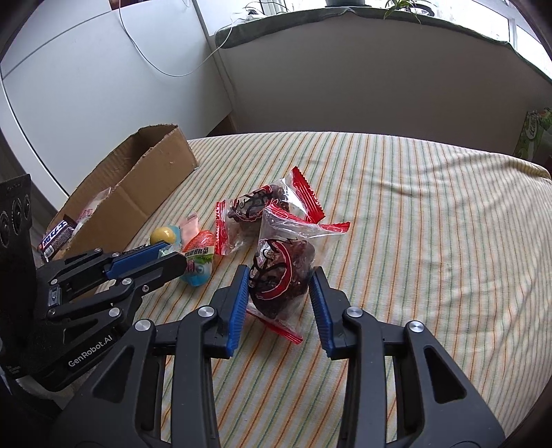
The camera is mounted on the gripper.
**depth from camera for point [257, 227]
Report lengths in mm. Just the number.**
158

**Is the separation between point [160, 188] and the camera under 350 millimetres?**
Yep.

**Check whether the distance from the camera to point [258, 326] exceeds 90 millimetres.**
Yep.

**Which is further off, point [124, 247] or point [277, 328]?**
point [124, 247]

